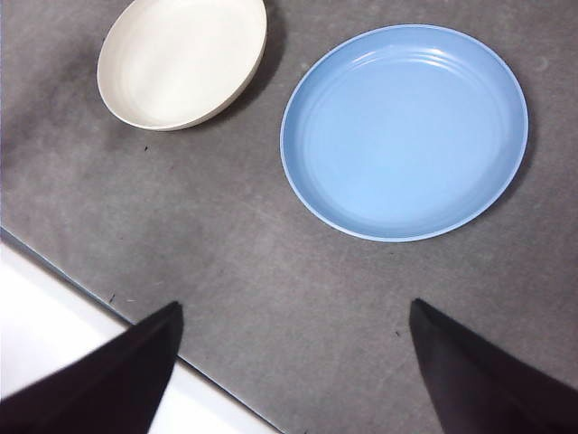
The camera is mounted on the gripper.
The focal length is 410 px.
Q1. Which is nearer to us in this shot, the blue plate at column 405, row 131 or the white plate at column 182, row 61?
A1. The blue plate.

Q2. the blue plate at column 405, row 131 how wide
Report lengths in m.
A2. 0.20 metres.

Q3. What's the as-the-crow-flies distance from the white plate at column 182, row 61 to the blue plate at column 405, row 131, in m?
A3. 0.26 metres.

